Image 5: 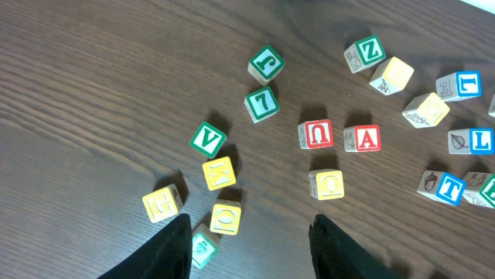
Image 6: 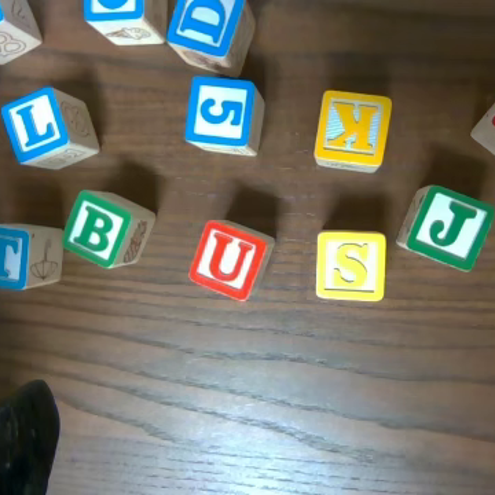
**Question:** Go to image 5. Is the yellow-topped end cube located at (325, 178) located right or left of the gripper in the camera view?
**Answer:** right

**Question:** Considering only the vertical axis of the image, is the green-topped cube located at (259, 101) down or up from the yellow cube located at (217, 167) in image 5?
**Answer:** up

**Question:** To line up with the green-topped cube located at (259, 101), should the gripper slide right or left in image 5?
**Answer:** right

